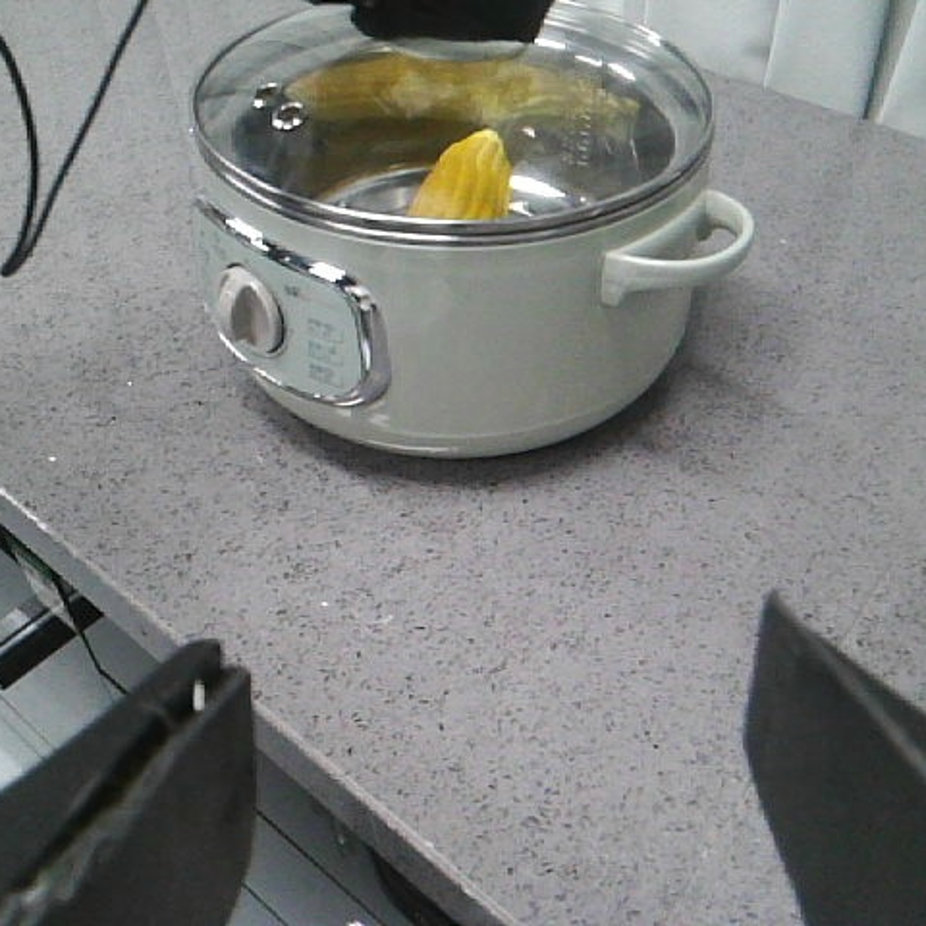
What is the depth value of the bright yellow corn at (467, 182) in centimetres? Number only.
48.5
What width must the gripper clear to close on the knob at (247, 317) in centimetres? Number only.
3.7
